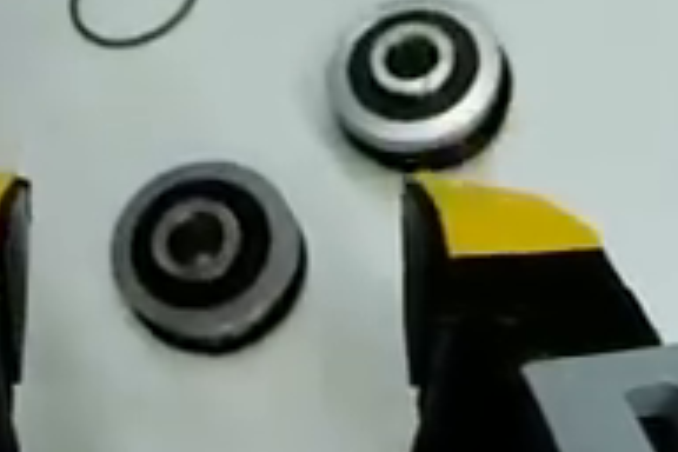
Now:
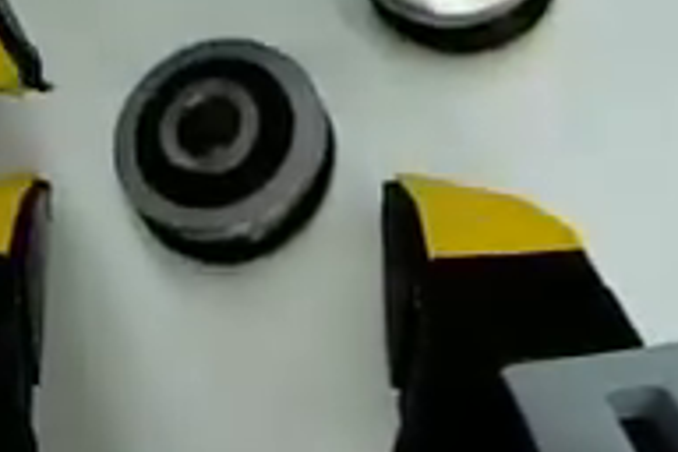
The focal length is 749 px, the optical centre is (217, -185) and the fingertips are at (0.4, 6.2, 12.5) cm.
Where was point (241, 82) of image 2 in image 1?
[224, 202]
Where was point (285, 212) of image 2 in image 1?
[265, 311]
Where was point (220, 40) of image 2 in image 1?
[204, 162]
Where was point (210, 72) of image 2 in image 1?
[195, 191]
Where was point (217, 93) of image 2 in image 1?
[202, 210]
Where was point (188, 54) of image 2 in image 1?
[176, 174]
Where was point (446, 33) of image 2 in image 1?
[408, 157]
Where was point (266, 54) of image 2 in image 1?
[246, 176]
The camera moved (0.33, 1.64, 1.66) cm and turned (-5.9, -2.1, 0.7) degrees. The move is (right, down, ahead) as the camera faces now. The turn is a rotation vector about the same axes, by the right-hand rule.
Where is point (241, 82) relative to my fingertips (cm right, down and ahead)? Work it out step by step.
In image 1: (224, 202)
Lens distortion: too large to triangulate
Depth by eye ≈ 13.5 cm
Right of the camera ≈ 0.5 cm
Down from the camera ≈ 5.1 cm
Offset = (right, down, depth) − fingertips = (0.5, 5.1, 13.5) − (0.4, 6.2, 12.5) = (0.1, -1.1, 1.0) cm
Between the fingers? maybe
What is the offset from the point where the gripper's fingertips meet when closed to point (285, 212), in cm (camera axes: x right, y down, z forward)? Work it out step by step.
In image 1: (265, 311)
Lens distortion: too large to triangulate
Depth by eye ≈ 11.9 cm
Right of the camera ≈ 1.2 cm
Down from the camera ≈ 7.0 cm
Offset = (right, down, depth) − fingertips = (1.2, 7.0, 11.9) − (0.4, 6.2, 12.5) = (0.8, 0.8, -0.6) cm
Between the fingers? yes
